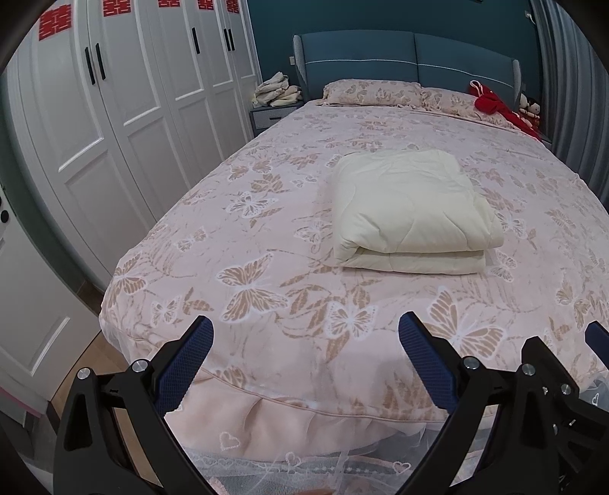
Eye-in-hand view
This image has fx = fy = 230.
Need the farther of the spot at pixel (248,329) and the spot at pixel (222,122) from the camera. the spot at pixel (222,122)
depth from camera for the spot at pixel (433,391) 0.068 m
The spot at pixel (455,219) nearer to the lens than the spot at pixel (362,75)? yes
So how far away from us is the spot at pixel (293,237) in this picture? 0.426 m
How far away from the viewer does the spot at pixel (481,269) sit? 0.292 m
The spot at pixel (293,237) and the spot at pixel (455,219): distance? 0.274 m
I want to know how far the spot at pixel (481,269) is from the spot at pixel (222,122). 1.766 m
